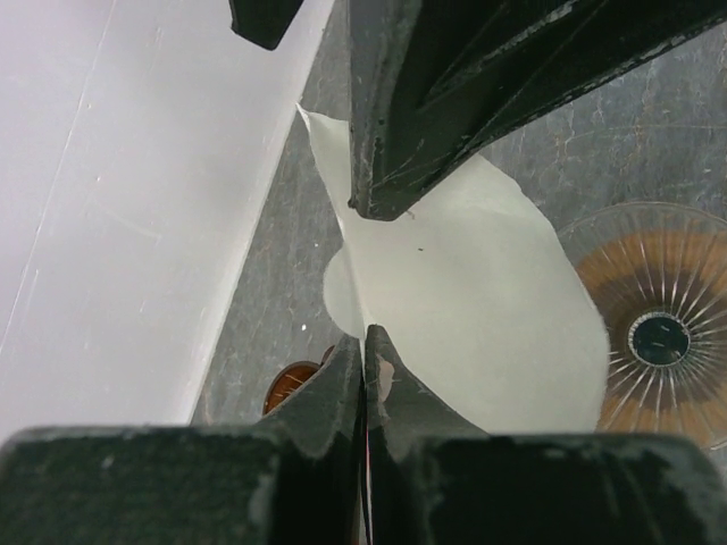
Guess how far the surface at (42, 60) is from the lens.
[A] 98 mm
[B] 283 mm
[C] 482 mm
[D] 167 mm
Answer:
[C] 482 mm
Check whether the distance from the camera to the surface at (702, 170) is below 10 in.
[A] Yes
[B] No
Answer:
[B] No
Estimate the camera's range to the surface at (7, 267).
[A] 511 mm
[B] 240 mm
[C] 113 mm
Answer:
[A] 511 mm
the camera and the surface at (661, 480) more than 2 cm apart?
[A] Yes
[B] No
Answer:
[A] Yes
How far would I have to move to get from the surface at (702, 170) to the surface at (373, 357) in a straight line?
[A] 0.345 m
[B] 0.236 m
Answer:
[A] 0.345 m
